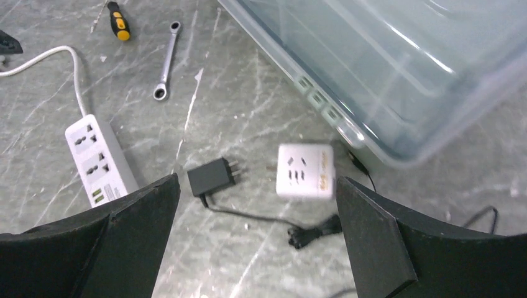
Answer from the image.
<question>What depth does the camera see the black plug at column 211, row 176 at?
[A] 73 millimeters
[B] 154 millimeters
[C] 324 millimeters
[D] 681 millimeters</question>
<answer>[C]</answer>
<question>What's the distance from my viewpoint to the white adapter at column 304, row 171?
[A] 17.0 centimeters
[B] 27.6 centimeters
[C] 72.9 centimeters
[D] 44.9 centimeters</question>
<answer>[B]</answer>
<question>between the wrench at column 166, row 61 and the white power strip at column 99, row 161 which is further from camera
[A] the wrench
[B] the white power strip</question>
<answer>[A]</answer>
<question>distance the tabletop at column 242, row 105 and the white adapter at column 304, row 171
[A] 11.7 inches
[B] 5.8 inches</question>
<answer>[B]</answer>
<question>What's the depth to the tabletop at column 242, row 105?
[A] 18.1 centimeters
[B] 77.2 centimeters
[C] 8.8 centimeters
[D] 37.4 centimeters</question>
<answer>[D]</answer>
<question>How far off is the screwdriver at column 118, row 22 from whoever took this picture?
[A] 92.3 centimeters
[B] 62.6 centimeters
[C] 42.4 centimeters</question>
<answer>[C]</answer>
